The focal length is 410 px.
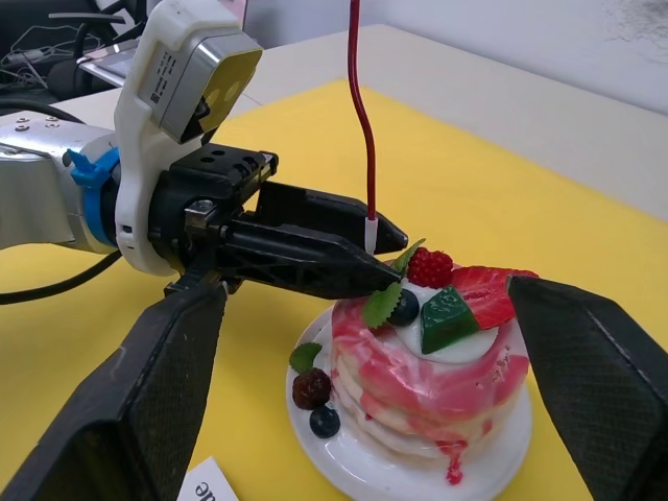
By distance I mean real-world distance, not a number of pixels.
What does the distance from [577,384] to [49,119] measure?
0.785 feet

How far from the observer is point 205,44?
0.133 metres

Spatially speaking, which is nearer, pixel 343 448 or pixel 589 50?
pixel 343 448

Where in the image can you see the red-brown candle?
(361, 114)

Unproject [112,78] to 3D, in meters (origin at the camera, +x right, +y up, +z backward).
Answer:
(-0.493, 0.376, -0.890)

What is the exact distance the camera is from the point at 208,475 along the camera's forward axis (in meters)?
0.185

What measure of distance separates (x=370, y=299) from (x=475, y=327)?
4.3cm

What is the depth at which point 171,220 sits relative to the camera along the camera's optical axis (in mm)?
165

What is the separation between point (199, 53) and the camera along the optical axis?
0.133 m

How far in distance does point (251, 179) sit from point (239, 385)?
0.115 metres

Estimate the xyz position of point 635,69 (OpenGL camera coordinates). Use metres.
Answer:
(0.396, 0.237, -0.531)

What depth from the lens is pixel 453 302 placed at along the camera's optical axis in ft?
0.519

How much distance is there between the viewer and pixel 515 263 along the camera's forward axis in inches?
11.95

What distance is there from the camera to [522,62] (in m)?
0.633

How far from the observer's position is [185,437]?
0.074m

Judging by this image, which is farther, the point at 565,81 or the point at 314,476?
the point at 565,81

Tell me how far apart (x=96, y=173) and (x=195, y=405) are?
5.33 inches

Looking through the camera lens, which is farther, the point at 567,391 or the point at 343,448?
the point at 343,448
